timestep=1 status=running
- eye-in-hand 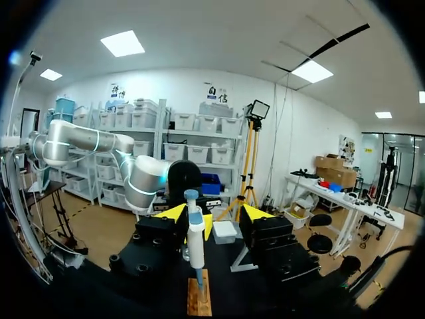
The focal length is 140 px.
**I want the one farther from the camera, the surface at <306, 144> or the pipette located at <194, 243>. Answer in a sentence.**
Seen from the camera, of the surface at <306, 144> and the pipette located at <194, 243> the further one is the surface at <306, 144>.

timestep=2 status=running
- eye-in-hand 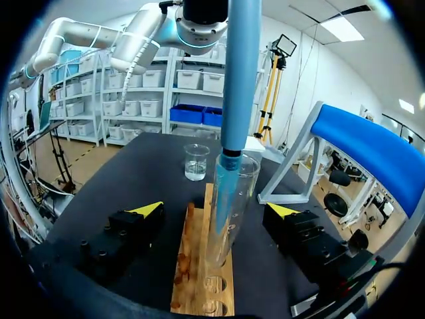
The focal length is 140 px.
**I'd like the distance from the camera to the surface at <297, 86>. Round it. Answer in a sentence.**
Seen from the camera, the surface at <297, 86> lies at a depth of 2.0 m.

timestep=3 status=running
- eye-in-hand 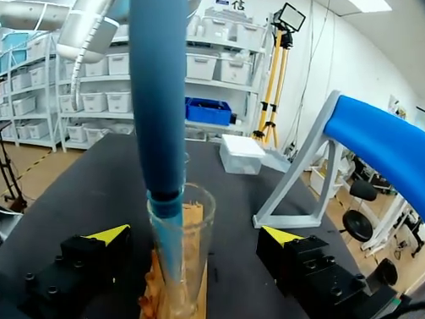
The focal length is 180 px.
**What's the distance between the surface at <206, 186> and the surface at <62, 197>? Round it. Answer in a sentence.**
distance from the surface at <206, 186> to the surface at <62, 197> is roughly 0.3 m

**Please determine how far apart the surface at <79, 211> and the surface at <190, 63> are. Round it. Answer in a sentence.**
The real-world distance between the surface at <79, 211> and the surface at <190, 63> is approximately 1.5 m.

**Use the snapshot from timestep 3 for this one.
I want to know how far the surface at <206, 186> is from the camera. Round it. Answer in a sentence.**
The camera depth at the surface at <206, 186> is 0.4 m.

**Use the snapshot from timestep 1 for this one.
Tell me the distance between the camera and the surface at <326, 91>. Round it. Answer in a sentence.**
By my estimate, the surface at <326, 91> is 2.1 m from the camera.

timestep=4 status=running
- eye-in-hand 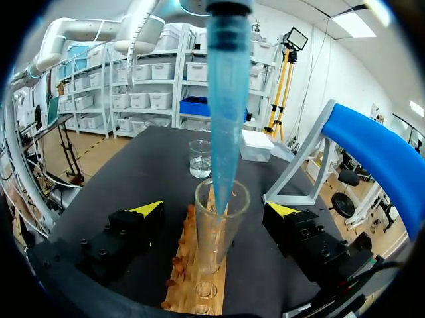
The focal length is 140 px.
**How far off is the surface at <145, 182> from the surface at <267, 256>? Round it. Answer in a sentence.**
The distance from the surface at <267, 256> to the surface at <145, 182> is 0.3 m.

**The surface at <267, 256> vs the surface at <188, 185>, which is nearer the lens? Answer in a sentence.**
Weighing the surface at <267, 256> against the surface at <188, 185> for camera distance, the nearer is the surface at <267, 256>.

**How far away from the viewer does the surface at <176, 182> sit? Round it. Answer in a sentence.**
The camera is separated from the surface at <176, 182> by 0.3 m.

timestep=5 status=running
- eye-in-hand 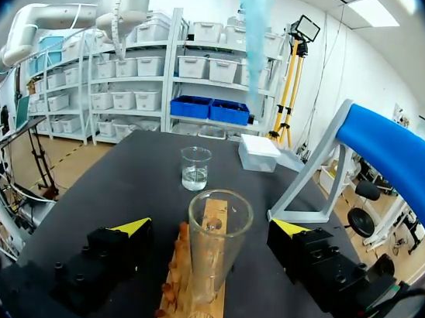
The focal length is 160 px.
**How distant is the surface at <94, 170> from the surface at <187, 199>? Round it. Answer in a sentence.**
The actual distance between the surface at <187, 199> and the surface at <94, 170> is close to 0.3 m.

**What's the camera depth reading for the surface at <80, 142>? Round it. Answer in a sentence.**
Seen from the camera, the surface at <80, 142> lies at a depth of 2.0 m.

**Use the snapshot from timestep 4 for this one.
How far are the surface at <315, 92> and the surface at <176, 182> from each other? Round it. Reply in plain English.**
Straight-line distance, the surface at <315, 92> to the surface at <176, 182>: 2.7 m.

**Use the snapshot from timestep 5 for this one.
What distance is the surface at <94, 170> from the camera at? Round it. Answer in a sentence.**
Looking through the camera, the surface at <94, 170> is about 0.4 m away.

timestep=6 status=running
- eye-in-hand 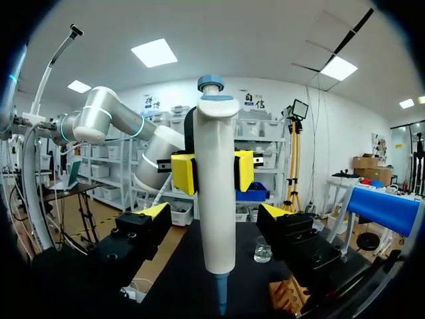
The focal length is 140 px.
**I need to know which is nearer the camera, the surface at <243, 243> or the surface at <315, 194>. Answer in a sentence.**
From the camera's viewpoint, the closer of the surface at <243, 243> and the surface at <315, 194> is the surface at <243, 243>.

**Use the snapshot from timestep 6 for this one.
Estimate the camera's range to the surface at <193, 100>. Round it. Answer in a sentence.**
The surface at <193, 100> has a depth from the camera of 2.4 m.

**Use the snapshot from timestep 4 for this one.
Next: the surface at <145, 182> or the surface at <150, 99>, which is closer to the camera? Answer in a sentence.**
Of the two, the surface at <145, 182> and the surface at <150, 99>, the one nearest the camera is the surface at <145, 182>.

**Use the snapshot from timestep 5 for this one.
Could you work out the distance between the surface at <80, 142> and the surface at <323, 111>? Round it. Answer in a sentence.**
The surface at <80, 142> and the surface at <323, 111> are 3.9 m apart.

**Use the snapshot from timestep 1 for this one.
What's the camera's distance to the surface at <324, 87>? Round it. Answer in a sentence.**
The surface at <324, 87> appears at a camera distance of 2.0 m.

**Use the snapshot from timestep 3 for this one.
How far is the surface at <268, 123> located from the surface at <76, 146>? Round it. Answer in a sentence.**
The actual distance between the surface at <268, 123> and the surface at <76, 146> is close to 2.4 m.

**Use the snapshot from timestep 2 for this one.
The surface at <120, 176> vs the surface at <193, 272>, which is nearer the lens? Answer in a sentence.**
The nearer to the camera, of the surface at <120, 176> and the surface at <193, 272>, is the surface at <193, 272>.

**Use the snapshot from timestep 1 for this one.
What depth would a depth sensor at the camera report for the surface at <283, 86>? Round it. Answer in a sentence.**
The distance between the lens and the surface at <283, 86> is 2.5 m.

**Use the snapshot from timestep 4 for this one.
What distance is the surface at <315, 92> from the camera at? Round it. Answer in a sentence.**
The camera depth at the surface at <315, 92> is 1.9 m.

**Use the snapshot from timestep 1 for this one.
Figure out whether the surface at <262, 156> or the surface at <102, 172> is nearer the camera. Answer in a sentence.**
Looking at the surface at <102, 172> and the surface at <262, 156>, what sits nearer the lens is the surface at <102, 172>.

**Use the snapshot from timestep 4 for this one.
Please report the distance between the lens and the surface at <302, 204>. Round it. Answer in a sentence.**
Looking through the camera, the surface at <302, 204> is about 0.3 m away.

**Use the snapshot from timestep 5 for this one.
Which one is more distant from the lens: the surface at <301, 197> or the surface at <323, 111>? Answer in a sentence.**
In terms of distance to the camera, between the surface at <301, 197> and the surface at <323, 111> the larger belongs to the surface at <323, 111>.

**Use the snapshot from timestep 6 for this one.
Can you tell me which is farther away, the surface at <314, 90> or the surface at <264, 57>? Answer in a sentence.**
Comparing the surface at <264, 57> and the surface at <314, 90>, the more distant object is the surface at <314, 90>.

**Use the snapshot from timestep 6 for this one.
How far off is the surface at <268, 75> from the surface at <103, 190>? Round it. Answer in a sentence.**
As the crow flies, the surface at <103, 190> to the surface at <268, 75> is 4.0 m.

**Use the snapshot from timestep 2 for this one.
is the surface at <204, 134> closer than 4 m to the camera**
yes

